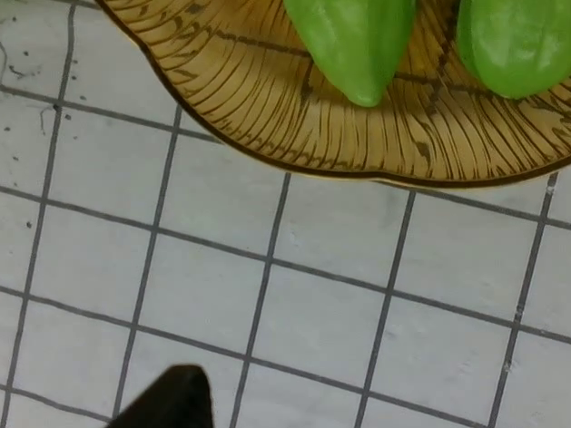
Guess how far the amber plate seen at (x=203, y=50) is from the lens.
[A] 1419 mm
[B] 3078 mm
[C] 654 mm
[D] 301 mm
Answer: D
What's the camera depth reading for point (x=267, y=160)?
[A] 471 mm
[B] 280 mm
[C] 99 mm
[D] 166 mm
Answer: B
Calculate the distance from the amber plate seen at (x=203, y=50) to point (x=409, y=71).
[A] 36 mm
[B] 324 mm
[C] 75 mm
[D] 156 mm
Answer: C
Work out how far point (x=409, y=71) is from the camera's viewpoint.
[A] 295 mm
[B] 176 mm
Answer: A
Point (x=196, y=60) is how far from the camera?
[A] 604 mm
[B] 297 mm
Answer: B
Along the viewing direction, how far away is point (x=454, y=320)?
[A] 639 mm
[B] 301 mm
[C] 2877 mm
[D] 1356 mm
Answer: B
From this vantage point, how far off is point (x=390, y=402)?
[A] 79 mm
[B] 157 mm
[C] 310 mm
[D] 614 mm
Answer: C
what's the real distance point (x=217, y=407) to point (x=196, y=60)
[A] 136 mm
[B] 70 mm
Answer: A
